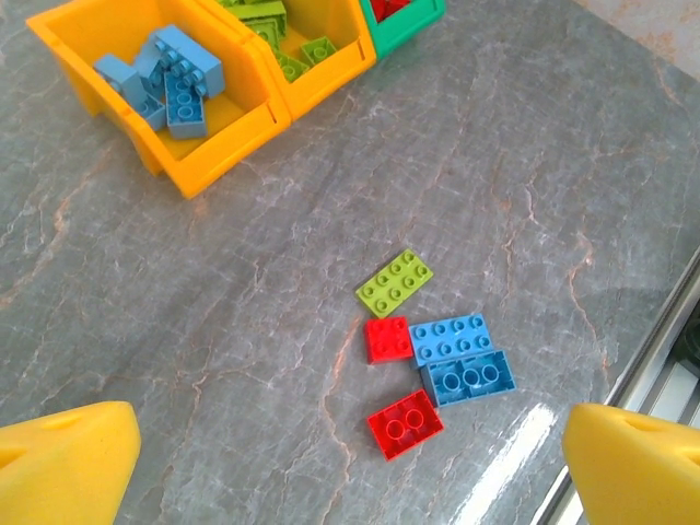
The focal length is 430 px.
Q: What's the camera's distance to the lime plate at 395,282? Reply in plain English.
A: Approximately 36.1 cm.
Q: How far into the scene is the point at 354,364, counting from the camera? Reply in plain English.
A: Approximately 33.7 cm.
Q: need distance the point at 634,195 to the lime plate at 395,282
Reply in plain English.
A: roughly 28.7 cm
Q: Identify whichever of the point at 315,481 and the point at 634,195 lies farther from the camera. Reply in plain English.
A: The point at 634,195 is deeper.
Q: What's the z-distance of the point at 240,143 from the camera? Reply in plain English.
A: Depth: 36.5 cm.
